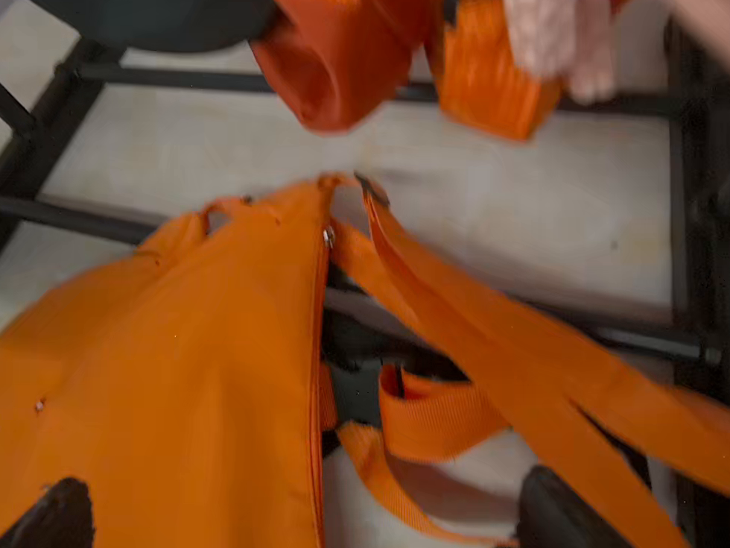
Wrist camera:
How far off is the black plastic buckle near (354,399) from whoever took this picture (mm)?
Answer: The black plastic buckle near (354,399) sits about 300 millimeters away.
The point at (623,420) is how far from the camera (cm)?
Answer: Its depth is about 23.1 centimeters.
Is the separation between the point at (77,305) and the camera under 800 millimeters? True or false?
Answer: true
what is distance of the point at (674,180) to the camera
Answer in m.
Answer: It's 0.345 meters away.
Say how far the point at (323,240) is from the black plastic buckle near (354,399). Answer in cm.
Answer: Looks like 8.9 centimeters.
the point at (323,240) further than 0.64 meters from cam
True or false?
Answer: false
